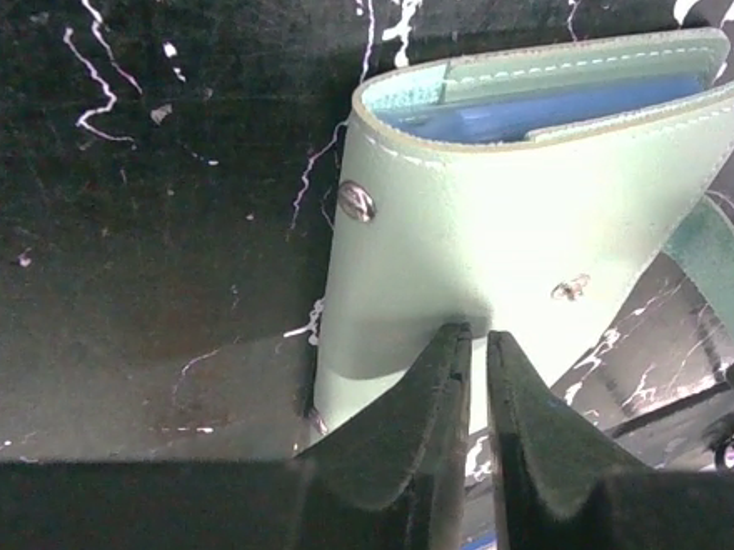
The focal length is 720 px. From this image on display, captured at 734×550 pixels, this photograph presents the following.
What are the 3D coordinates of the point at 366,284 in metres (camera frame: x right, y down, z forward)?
(0.000, 0.002, 0.126)

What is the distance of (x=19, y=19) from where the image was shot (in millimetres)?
80

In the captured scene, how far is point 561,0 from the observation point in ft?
0.340

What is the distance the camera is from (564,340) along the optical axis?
0.175 m

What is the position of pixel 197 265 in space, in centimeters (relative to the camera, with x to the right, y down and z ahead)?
(-2.6, -0.2, 11.9)

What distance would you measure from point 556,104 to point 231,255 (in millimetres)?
58

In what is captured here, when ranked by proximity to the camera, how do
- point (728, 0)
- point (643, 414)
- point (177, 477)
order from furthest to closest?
1. point (643, 414)
2. point (728, 0)
3. point (177, 477)

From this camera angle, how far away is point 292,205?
117 millimetres

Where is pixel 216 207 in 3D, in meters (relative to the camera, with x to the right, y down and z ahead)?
(-0.022, -0.010, 0.111)

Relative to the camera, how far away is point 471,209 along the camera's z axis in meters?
0.109

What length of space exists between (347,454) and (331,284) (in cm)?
5.3

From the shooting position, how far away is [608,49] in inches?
4.39

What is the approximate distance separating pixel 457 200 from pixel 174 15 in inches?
1.79

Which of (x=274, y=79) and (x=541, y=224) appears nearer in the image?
(x=274, y=79)

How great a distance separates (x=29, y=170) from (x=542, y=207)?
2.89 inches

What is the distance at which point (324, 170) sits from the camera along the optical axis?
4.45 inches

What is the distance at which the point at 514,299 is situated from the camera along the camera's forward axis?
0.463ft

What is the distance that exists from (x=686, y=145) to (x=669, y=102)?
1.3cm

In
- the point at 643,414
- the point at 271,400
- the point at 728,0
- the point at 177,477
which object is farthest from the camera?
the point at 643,414

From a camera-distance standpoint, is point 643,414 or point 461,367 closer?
point 461,367

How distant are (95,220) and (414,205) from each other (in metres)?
0.044

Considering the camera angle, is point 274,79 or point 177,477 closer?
point 177,477

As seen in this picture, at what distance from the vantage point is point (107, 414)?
14.1cm
